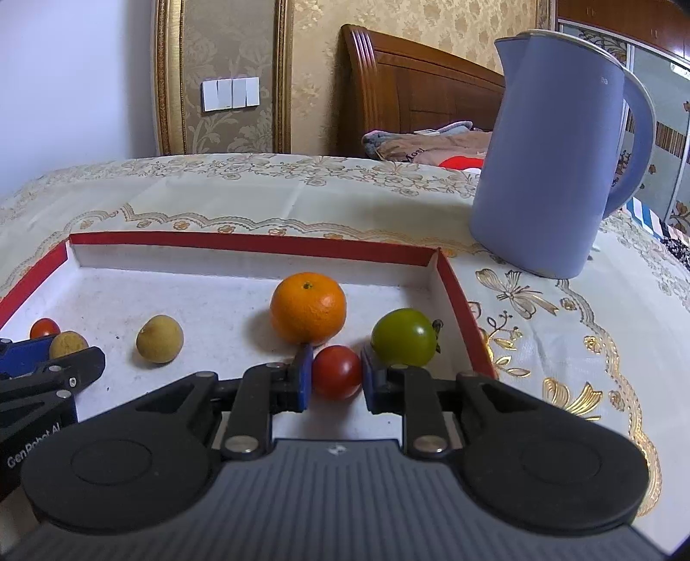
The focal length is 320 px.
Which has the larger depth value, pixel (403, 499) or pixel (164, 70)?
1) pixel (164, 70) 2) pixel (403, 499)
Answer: 1) pixel (164, 70)
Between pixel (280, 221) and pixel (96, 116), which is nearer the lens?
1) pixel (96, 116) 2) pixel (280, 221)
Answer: 2) pixel (280, 221)
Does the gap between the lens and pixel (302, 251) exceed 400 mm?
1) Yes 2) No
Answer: 2) No
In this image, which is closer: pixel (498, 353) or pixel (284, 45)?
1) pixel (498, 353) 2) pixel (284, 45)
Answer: 1) pixel (498, 353)
